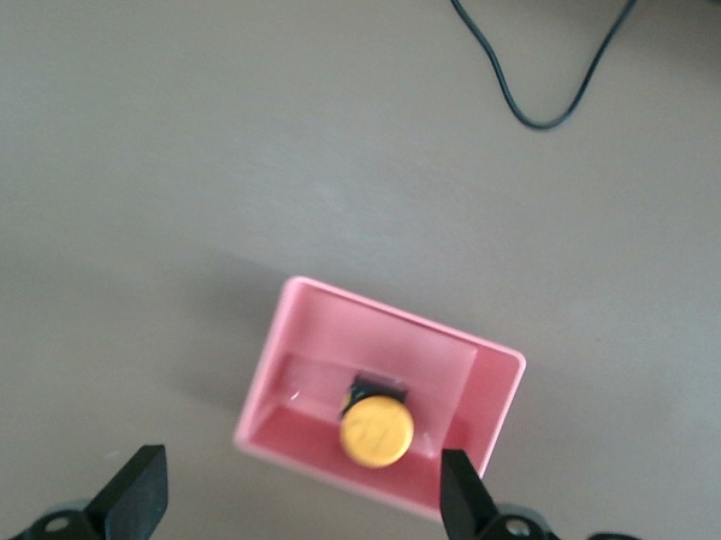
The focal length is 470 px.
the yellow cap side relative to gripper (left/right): right
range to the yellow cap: 25.9 cm
